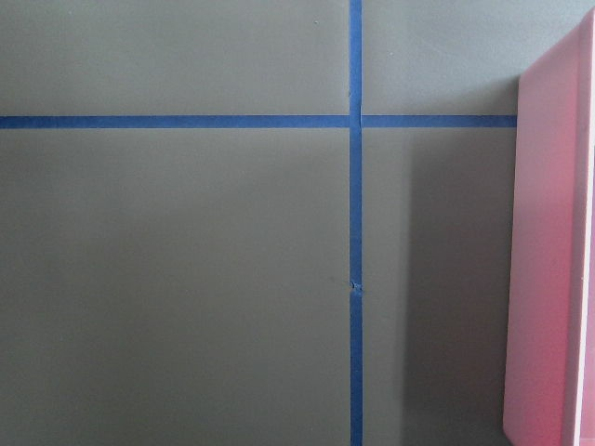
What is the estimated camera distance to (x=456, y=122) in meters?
0.349

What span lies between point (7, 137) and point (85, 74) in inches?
3.16

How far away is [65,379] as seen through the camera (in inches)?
13.83

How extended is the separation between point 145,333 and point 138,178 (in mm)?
125

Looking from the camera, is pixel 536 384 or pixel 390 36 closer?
pixel 536 384

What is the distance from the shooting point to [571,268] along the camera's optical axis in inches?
10.46

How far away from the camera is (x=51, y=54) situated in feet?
1.129

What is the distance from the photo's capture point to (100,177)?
0.348m

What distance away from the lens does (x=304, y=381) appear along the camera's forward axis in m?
0.354

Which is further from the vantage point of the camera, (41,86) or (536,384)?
(41,86)

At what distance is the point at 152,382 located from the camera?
0.352 meters

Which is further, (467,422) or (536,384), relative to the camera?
(467,422)

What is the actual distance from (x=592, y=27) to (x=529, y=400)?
0.818 ft

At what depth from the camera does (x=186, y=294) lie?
1.152ft

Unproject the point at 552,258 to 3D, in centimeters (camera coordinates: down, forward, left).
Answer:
(2.2, 28.9, -17.0)

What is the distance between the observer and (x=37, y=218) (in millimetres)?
348

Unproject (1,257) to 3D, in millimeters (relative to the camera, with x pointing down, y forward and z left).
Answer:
(26, 349, 240)

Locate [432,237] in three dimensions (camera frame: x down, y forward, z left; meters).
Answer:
(0.010, 0.352, -0.110)

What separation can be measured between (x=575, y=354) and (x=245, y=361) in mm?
231

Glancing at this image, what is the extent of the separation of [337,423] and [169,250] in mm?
197

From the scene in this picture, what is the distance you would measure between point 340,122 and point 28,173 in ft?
0.836
